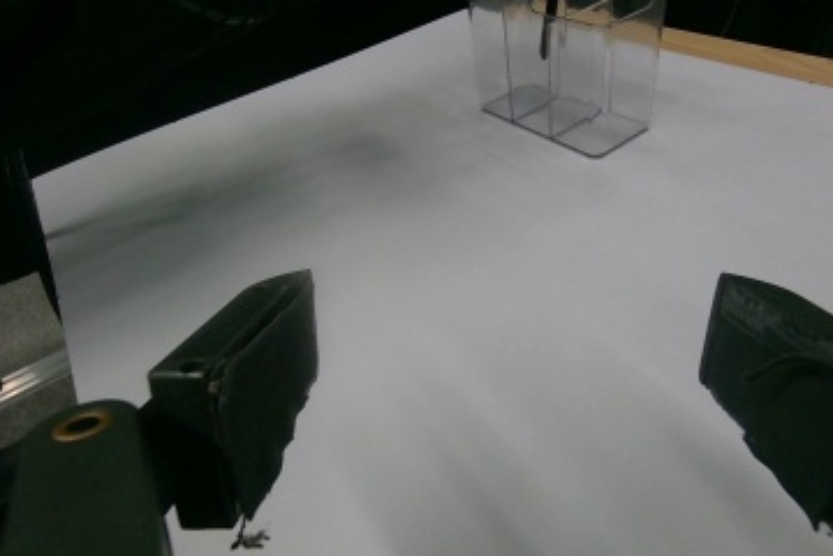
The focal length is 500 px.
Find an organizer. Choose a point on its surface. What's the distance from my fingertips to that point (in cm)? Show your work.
Where the fingertips would meet: pixel (499, 307), depth ≈ 11.2 cm
Organizer: pixel (572, 70), depth ≈ 30.9 cm
Ahead = object depth - fingertip depth = 30.9 - 11.2 = 19.7 cm
Right of the fingertips ≈ 6.1 cm
Down from the fingertips ≈ -13.4 cm
Total distance = √(ahead² + right² + down²) = √(19.7² + 6.1² + (-13.4)²) = 24.6 cm
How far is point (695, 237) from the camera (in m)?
0.269
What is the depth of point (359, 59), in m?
0.537
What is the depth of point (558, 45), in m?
0.308
